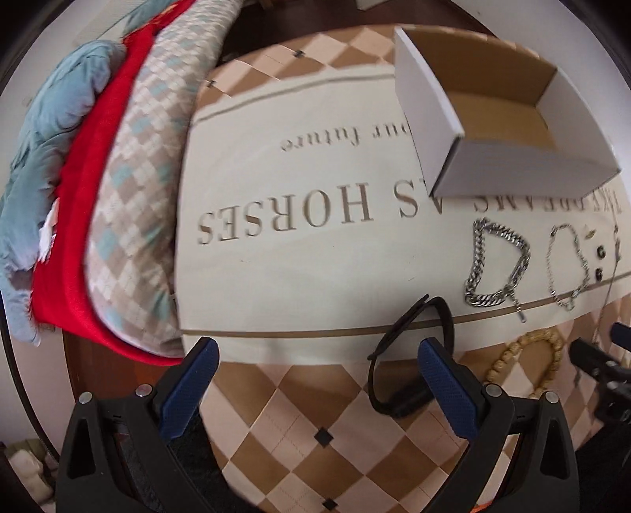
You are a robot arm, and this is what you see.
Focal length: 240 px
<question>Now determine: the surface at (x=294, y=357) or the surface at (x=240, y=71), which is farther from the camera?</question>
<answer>My answer is the surface at (x=240, y=71).</answer>
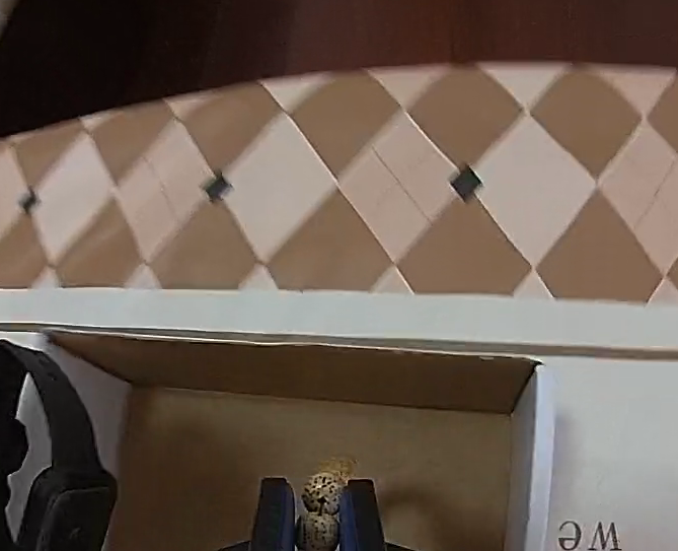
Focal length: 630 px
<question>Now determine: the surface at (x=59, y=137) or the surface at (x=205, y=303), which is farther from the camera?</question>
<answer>My answer is the surface at (x=59, y=137).</answer>
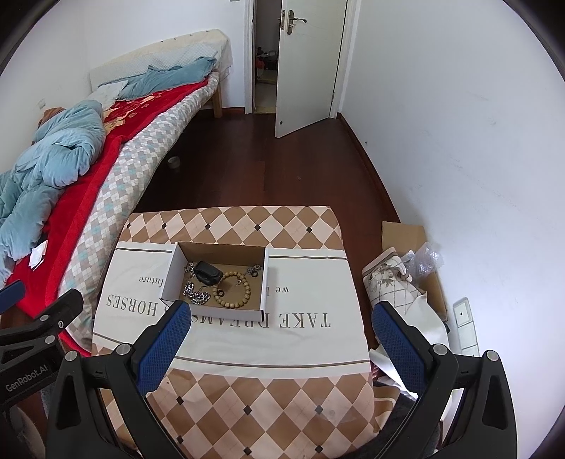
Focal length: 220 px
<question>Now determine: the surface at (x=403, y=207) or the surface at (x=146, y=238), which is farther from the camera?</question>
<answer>My answer is the surface at (x=403, y=207).</answer>
